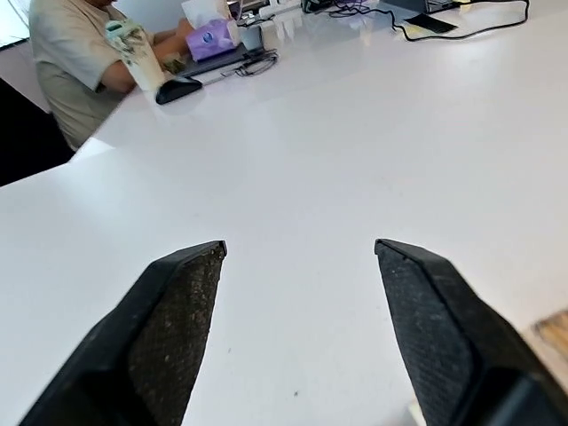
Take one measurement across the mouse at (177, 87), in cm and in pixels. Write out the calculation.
Real size ~ 9.4 cm
Edges: (155, 96), (196, 80)
Apparent size = sqrt((196 - 155)**2 + (96 - 80)**2) = 44 px
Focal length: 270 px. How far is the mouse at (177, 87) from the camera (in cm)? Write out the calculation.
Distance = focal length * real size / apparent size = 270 * 9.4 / 44 = 57.7 cm
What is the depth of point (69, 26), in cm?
72.0
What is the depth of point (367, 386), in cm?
14.5
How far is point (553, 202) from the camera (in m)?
0.190
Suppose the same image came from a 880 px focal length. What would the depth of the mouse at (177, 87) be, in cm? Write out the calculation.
Distance = focal length * real size / apparent size = 880 * 9.4 / 44 = 188.0 cm
